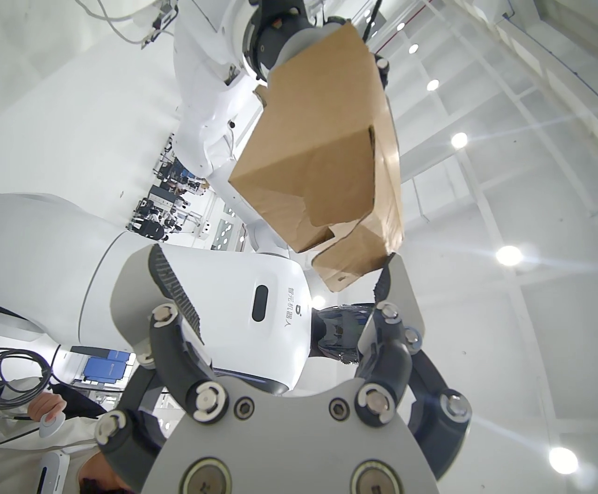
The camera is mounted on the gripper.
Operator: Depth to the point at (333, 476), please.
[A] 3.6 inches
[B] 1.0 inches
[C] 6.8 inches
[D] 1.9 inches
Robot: D
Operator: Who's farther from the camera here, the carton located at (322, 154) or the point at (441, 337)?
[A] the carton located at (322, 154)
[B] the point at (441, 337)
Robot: B
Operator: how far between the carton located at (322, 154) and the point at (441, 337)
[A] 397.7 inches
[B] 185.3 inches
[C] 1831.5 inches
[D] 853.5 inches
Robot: B
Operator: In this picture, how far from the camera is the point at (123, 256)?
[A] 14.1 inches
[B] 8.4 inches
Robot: A
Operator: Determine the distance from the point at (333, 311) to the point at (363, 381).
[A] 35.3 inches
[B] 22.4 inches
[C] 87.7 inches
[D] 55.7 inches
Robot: B
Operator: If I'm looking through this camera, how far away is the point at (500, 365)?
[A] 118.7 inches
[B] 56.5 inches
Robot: A
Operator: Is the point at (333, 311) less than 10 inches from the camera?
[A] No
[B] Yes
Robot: A
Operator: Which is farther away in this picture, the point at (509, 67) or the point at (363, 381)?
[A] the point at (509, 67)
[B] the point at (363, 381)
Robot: A
